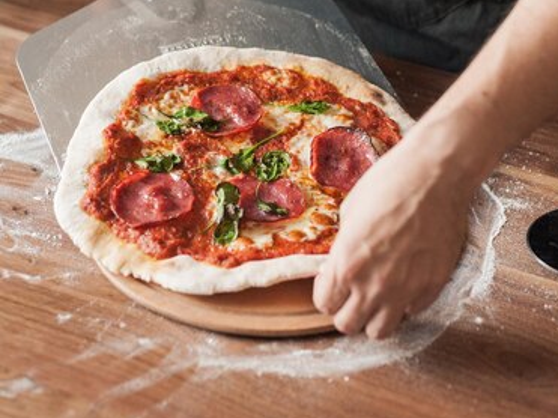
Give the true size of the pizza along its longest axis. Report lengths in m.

0.30 m

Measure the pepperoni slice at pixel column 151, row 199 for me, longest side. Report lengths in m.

0.07 m

